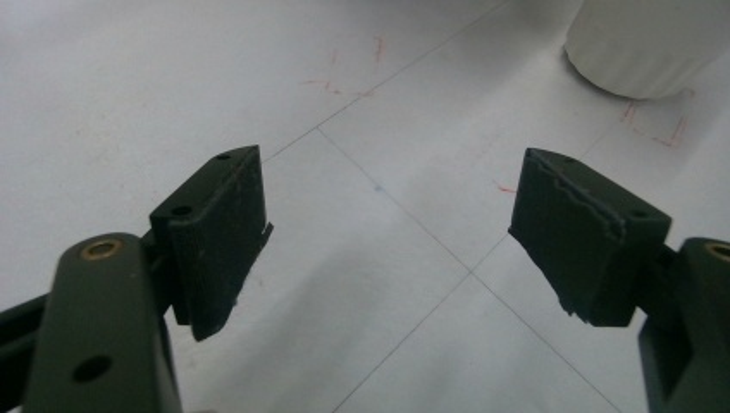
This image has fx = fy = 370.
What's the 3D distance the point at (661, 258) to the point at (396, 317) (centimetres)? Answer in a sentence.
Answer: The segment joining the point at (661, 258) and the point at (396, 317) has a length of 7.9 cm.
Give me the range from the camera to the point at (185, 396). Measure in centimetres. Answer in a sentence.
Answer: In this image, the depth of the point at (185, 396) is roughly 11.4 cm.
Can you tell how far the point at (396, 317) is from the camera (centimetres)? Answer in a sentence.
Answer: The distance from the camera to the point at (396, 317) is 13.0 cm.
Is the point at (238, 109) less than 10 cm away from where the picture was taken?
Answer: no
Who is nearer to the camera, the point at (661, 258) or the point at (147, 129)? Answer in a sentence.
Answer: From the camera's viewpoint, the closer of the point at (661, 258) and the point at (147, 129) is the point at (661, 258).
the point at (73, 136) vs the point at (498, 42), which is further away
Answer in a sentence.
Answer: Comparing how far the point at (73, 136) and the point at (498, 42) are from the camera, the farther is the point at (498, 42).
